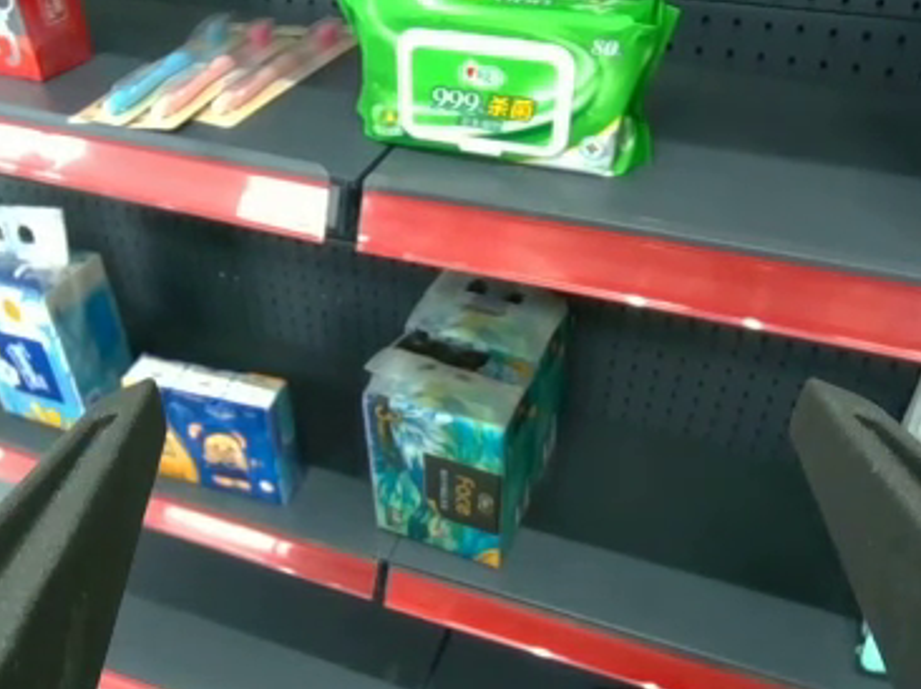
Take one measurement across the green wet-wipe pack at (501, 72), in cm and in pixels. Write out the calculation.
True size ≈ 18.0 cm
Edges: (362, 61), (646, 84)
Apparent size = √((646 − 362)² + (84 − 61)²) = 285 px
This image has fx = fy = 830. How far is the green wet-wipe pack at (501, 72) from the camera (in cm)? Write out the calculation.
Distance from the camera = focal length × true size / apparent size = 830 × 18.0 / 285 = 52.4 cm
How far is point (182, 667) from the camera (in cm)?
106.6
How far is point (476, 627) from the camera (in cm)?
78.0
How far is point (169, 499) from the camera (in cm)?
84.5
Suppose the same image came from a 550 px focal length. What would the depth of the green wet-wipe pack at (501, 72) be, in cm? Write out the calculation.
Distance from the camera = focal length × true size / apparent size = 550 × 18.0 / 285 = 34.7 cm
